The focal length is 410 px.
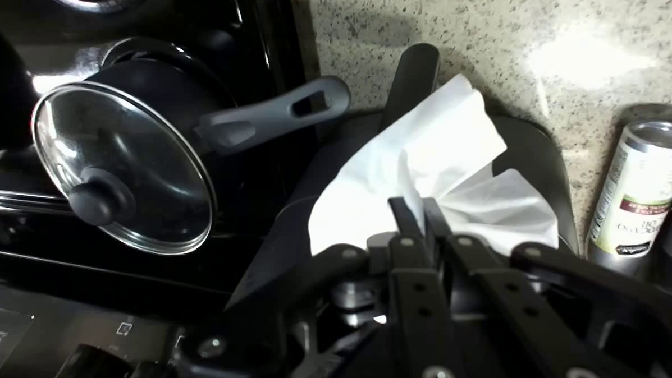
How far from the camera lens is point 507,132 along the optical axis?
37.7cm

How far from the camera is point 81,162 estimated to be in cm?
40.8

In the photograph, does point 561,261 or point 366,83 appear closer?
point 561,261

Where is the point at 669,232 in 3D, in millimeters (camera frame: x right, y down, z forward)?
(309, 40, 380)

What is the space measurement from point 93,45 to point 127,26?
0.06 meters

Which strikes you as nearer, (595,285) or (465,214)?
(595,285)

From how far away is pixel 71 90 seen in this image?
349mm

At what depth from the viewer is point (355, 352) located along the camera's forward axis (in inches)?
3.47

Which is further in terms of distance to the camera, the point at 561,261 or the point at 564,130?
the point at 564,130

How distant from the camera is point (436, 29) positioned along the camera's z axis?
0.37m

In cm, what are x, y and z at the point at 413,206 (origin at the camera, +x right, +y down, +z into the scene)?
(3.0, 0.7, 15.7)

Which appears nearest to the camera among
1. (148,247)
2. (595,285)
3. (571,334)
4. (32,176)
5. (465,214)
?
(571,334)

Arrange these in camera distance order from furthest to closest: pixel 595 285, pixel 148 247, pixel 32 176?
pixel 32 176 → pixel 148 247 → pixel 595 285

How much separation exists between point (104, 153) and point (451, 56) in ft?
1.12

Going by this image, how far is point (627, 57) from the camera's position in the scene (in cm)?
34.0

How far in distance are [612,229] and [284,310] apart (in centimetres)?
39.4

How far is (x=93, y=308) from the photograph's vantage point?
17.70 inches

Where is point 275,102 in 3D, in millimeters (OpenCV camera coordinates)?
(-46, -65, 313)

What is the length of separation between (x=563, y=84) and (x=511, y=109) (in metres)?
0.05

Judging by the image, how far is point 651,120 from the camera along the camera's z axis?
14.03 inches

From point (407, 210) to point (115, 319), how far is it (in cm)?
40.2

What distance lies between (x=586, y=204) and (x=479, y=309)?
0.39m

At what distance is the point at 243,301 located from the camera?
0.329 ft
